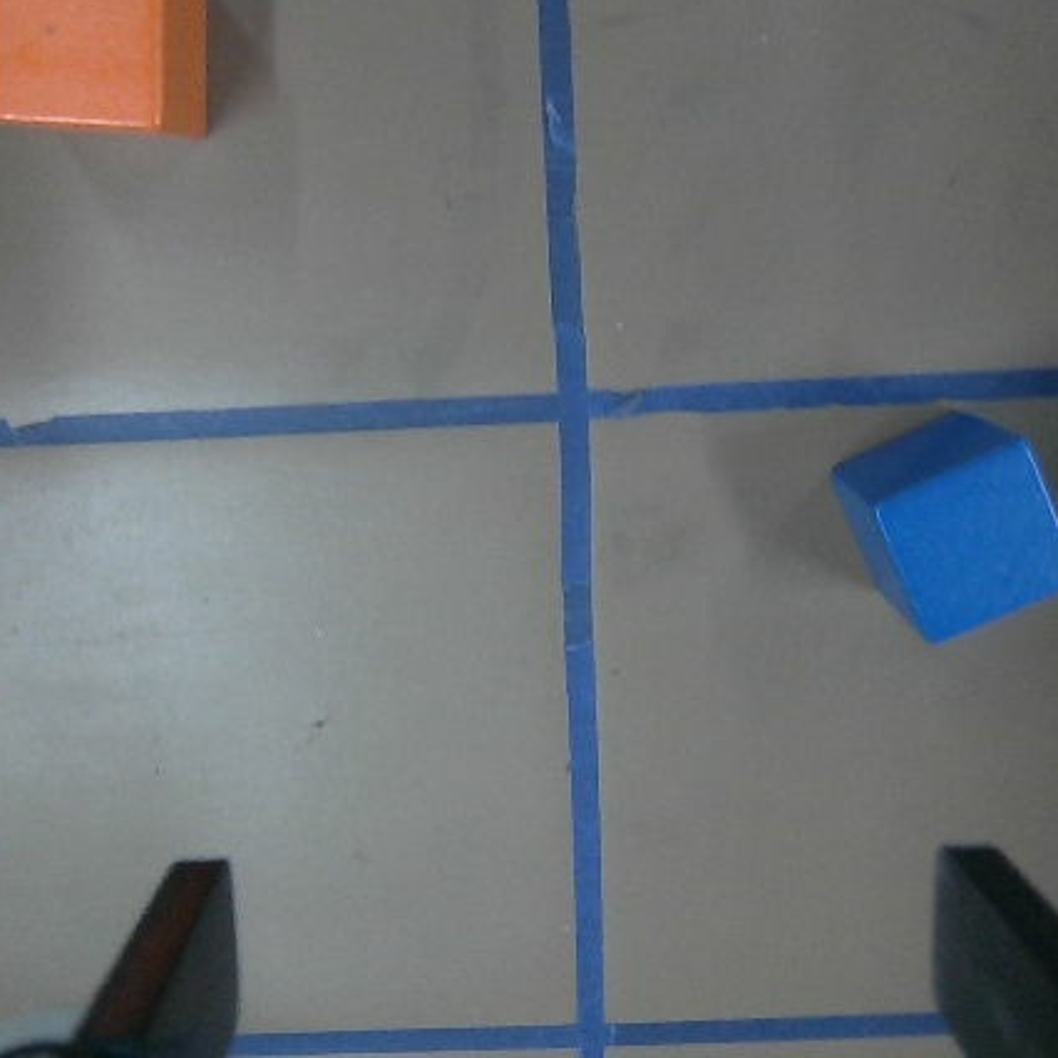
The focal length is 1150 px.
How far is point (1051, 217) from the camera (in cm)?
36.7
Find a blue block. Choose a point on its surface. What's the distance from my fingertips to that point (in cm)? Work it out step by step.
Where the fingertips would meet: pixel (577, 881), depth ~ 16.0 cm
Blue block: pixel (947, 505), depth ~ 33.5 cm
Ahead = object depth - fingertip depth = 33.5 - 16.0 = 17.5 cm
Right of the fingertips ~ 12.1 cm
Down from the fingertips ~ -4.6 cm
Total distance = sqrt(ahead**2 + right**2 + down**2) = sqrt(17.5**2 + 12.1**2 + (-4.6)**2) = 21.8 cm
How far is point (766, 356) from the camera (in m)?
0.379
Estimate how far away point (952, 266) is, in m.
0.371
